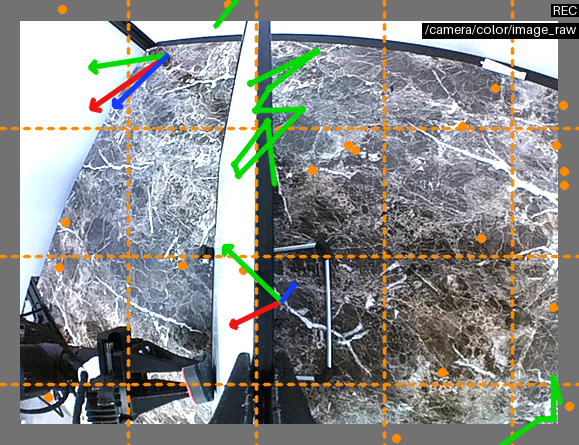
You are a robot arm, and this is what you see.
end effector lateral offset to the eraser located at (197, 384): 5.9 centimeters left
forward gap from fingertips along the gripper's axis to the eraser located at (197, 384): 9.5 centimeters
